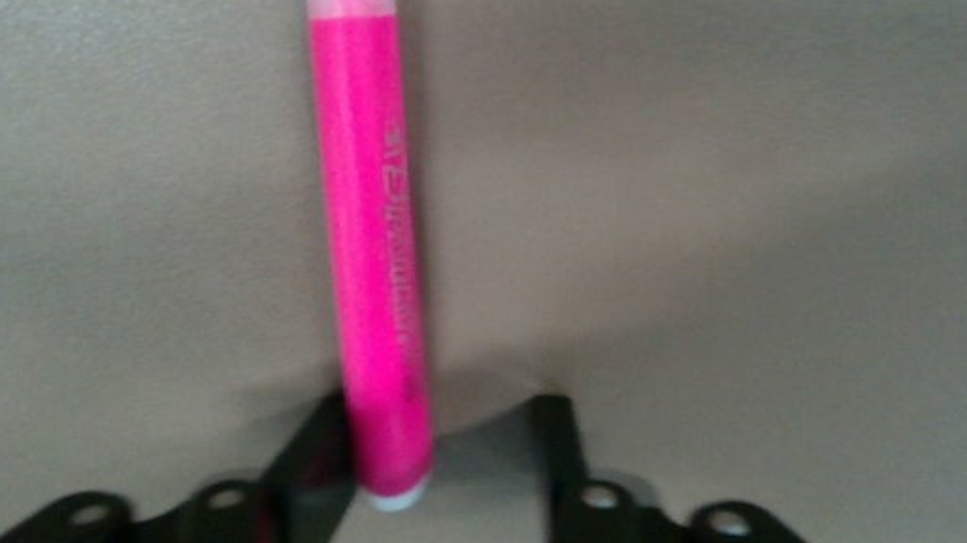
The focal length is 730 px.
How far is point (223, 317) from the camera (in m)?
0.15
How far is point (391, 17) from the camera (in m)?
0.12
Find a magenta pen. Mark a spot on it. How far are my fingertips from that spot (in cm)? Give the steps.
Where the fingertips would meet: pixel (446, 438), depth ≈ 16.4 cm
Magenta pen: pixel (368, 227), depth ≈ 12.6 cm
Forward = object depth − fingertip depth = 12.6 − 16.4 = -3.8 cm
Right of the fingertips ≈ -1.1 cm
Down from the fingertips ≈ -5.0 cm
Total distance = √(forward² + right² + down²) = √((-3.8)² + (-1.1)² + (-5.0)²) = 6.4 cm
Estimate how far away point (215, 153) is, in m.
0.14
